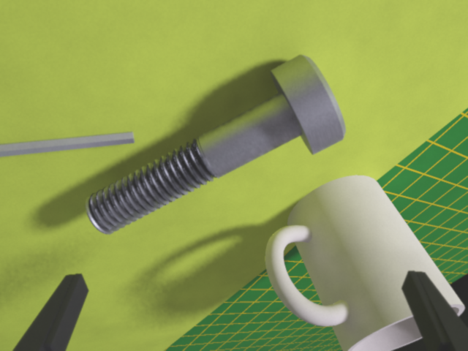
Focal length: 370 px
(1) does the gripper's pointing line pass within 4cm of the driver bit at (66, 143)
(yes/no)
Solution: no
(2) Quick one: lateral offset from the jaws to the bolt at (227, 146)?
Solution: left by 0.6cm
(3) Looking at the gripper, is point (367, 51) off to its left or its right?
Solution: right
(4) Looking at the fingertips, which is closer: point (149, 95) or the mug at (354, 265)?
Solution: point (149, 95)
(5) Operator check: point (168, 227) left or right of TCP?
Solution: left
